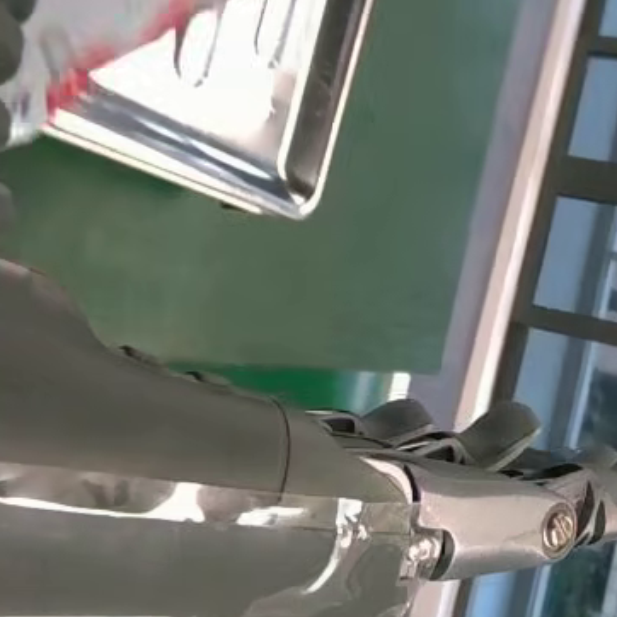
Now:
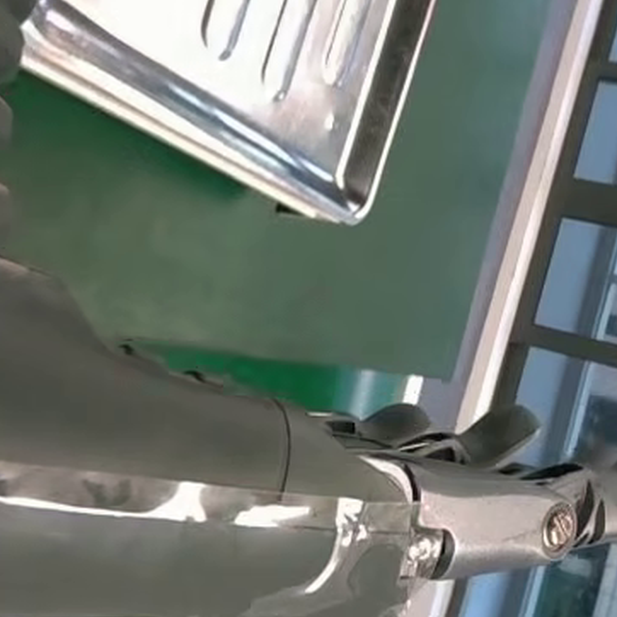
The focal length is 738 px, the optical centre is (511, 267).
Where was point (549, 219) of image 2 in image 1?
[544, 197]
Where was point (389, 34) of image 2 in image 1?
[327, 15]
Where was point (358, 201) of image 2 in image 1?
[304, 193]
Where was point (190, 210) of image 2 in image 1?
[131, 214]
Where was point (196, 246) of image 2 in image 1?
[142, 251]
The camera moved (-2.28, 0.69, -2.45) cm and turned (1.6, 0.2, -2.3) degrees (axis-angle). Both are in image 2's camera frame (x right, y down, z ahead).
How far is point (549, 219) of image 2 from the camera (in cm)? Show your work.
Same point in image 1: (544, 197)
Lens distortion: small
Corrected for the turn = (544, 197) rotated by (-1.6, -0.2, 2.3) degrees = (544, 219)
Parallax in x = 544 - 549 = -5 px, too small to triangulate
Depth by eye ~ 307.4 cm
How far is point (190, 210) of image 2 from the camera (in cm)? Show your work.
Same point in image 1: (131, 214)
Lens distortion: small
Corrected for the turn = (131, 214) rotated by (-1.6, -0.2, 2.3) degrees = (130, 219)
Parallax in x = 130 - 190 = -60 px
Pixels from centre = 130 - 511 = -381 px
Depth = (focal length * move right - pixels from centre * move ahead) / parallax = (738 * (-2.28) - (-381) * (-2.45)) / (-60) = (-1682.64 - 933.45) / (-60) = -2616.09 / (-60) = 43.6 cm
